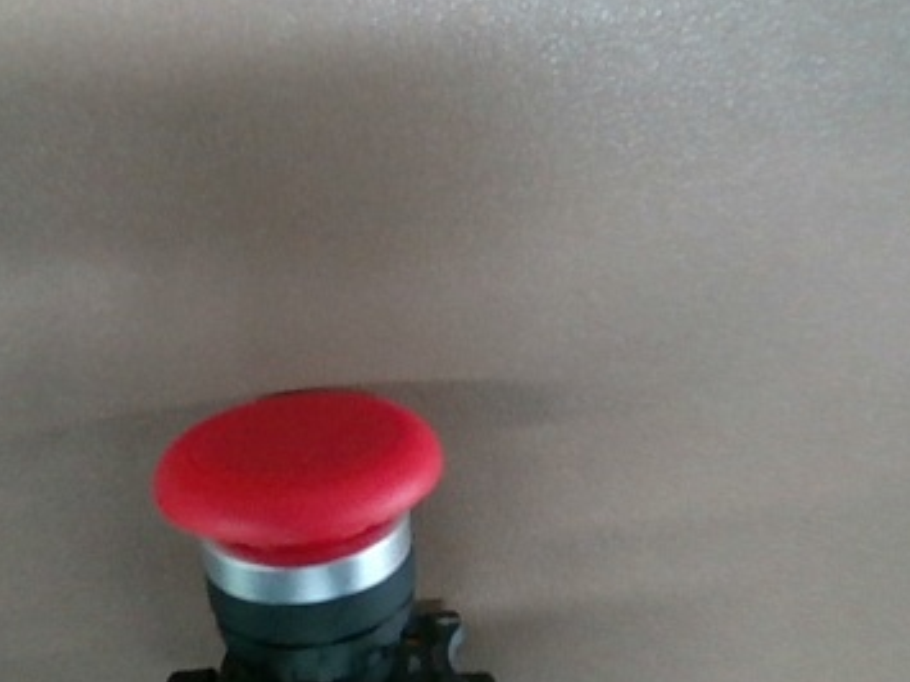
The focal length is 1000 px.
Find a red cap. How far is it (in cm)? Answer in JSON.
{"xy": [290, 475], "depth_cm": 13.2}
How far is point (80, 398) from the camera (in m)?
0.15
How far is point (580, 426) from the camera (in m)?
0.15
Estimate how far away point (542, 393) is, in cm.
15.3
